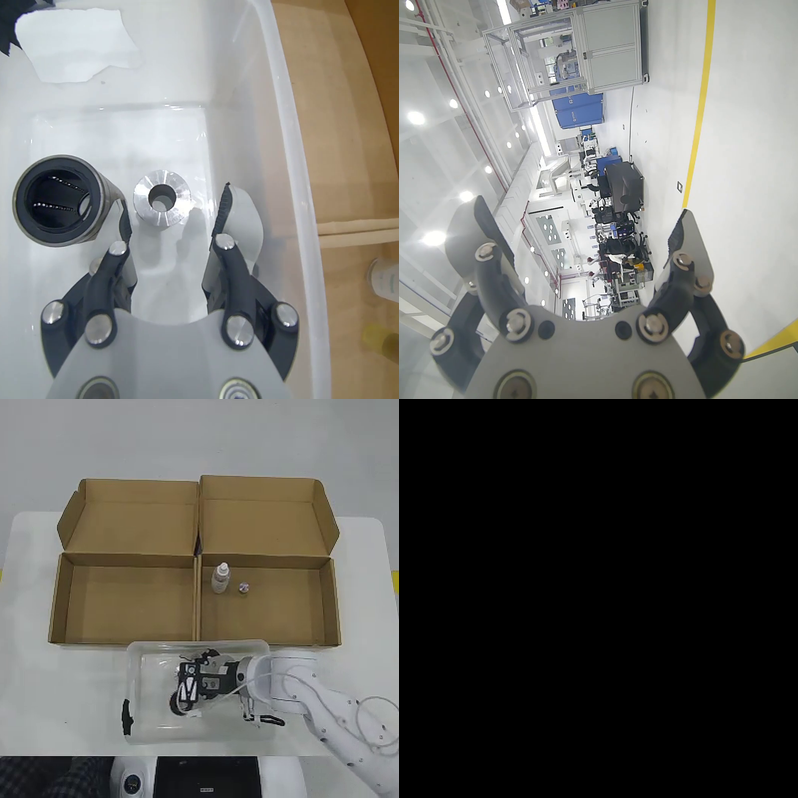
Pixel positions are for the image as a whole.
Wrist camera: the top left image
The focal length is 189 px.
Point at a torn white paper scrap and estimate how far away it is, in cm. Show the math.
Location: (74, 43)
Opposite edges: (22, 46), (135, 45)
Size in pixels = √((135 − 22)² + (46 − 45)²) = 113 px
True size ≈ 7.3 cm
Depth = focal length × true size / size in pixels = 189 × 7.3 / 113 = 12.2 cm
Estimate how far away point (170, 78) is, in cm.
15.5
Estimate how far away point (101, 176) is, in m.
0.107
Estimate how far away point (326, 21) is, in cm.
21.3
